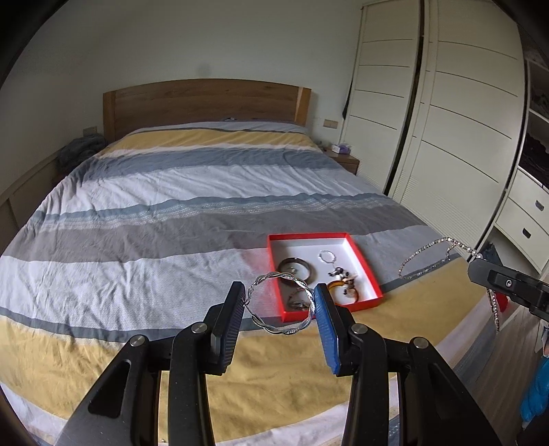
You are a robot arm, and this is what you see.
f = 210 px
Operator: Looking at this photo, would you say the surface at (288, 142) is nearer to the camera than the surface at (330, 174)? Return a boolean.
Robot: false
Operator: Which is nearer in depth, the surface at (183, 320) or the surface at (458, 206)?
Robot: the surface at (183, 320)
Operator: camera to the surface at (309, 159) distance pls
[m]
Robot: around 1.22 metres
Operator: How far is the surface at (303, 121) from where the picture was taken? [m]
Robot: around 1.78 metres
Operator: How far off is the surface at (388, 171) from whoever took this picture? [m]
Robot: around 1.57 metres
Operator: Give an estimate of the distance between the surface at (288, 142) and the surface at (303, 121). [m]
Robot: around 0.57 metres
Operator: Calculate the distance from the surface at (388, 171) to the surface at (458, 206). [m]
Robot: around 0.70 metres
